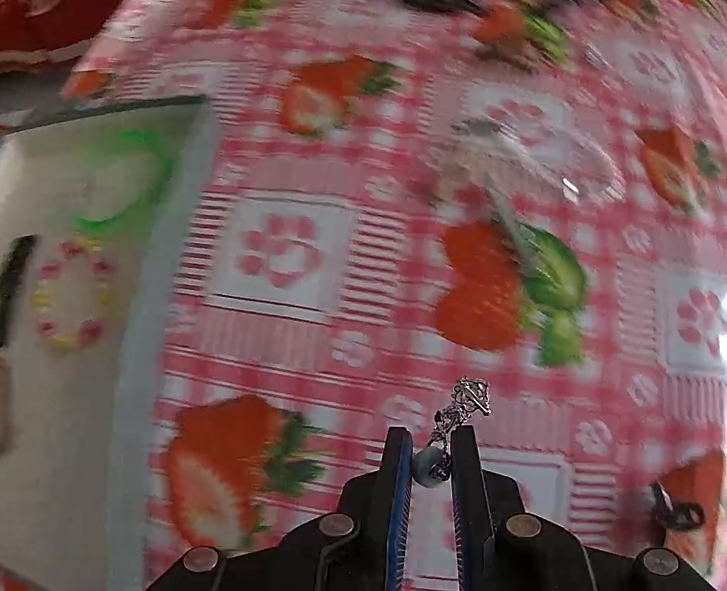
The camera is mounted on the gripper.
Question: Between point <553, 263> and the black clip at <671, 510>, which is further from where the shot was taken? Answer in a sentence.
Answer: Point <553, 263> is farther.

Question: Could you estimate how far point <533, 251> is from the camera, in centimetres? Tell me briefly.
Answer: Maybe 22.9 centimetres.

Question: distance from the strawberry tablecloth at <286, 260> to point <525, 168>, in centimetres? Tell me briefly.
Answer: Straight line: 15.2 centimetres.

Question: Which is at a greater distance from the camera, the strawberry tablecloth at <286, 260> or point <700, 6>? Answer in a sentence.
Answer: Point <700, 6>, it's more distant.

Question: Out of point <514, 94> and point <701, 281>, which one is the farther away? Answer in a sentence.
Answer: Point <514, 94> is more distant.

